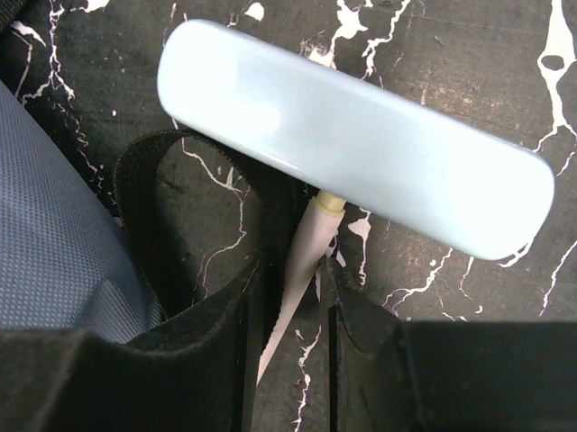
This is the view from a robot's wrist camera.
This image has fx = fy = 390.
[INFO] gap fingertips the black strap at (276, 188): 3.1 cm
